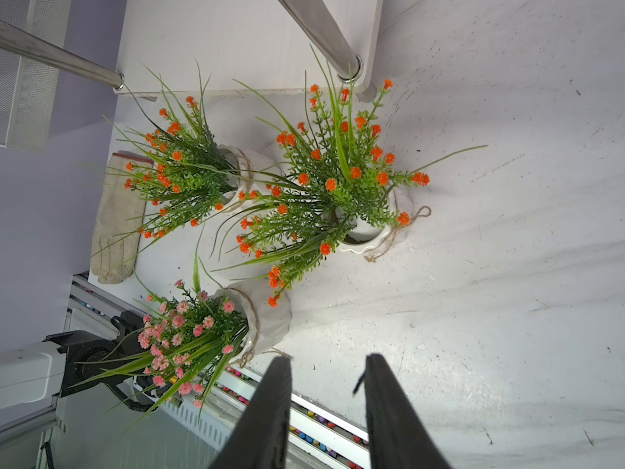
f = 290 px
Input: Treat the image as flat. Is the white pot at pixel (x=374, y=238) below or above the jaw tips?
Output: above
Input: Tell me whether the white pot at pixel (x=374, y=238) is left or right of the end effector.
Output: right
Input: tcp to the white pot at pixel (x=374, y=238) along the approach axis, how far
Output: 178 mm
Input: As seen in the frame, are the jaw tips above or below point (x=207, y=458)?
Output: above
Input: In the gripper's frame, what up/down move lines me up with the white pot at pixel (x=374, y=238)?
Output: down 66 mm
